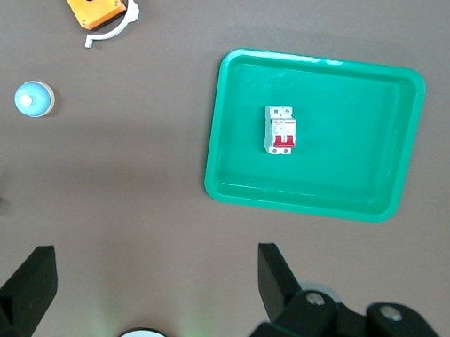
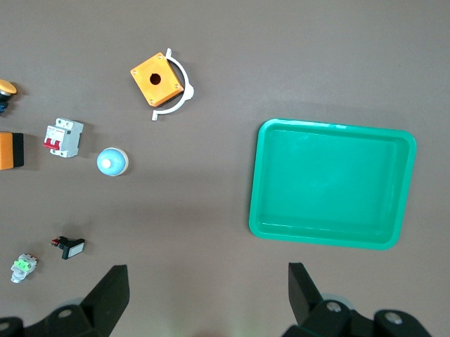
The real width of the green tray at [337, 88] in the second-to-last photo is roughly 330 mm.
